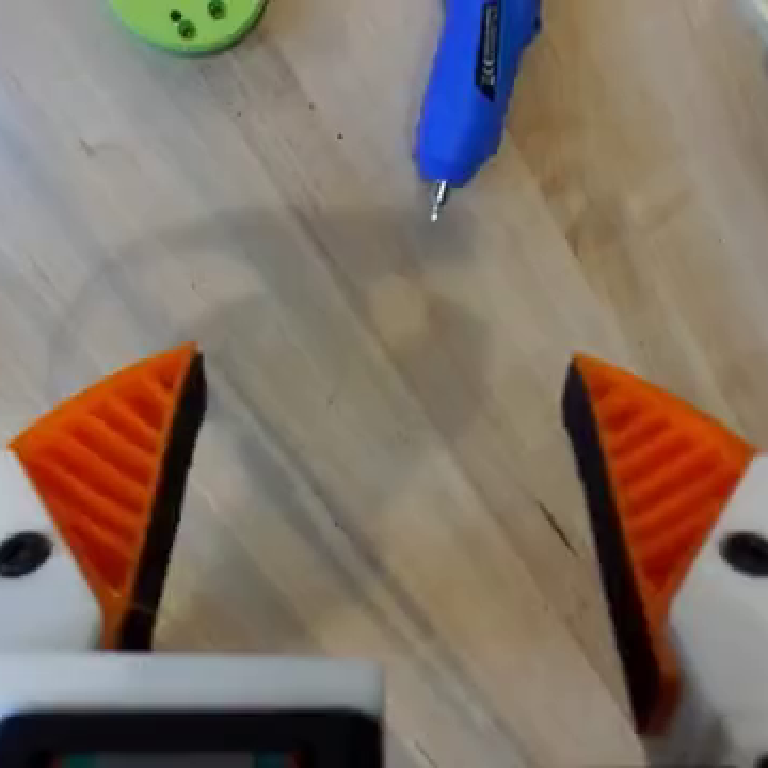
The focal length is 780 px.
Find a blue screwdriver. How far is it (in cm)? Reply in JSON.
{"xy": [491, 30], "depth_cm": 41.4}
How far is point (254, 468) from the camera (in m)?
0.492
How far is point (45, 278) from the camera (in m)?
0.442
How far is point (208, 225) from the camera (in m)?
0.452
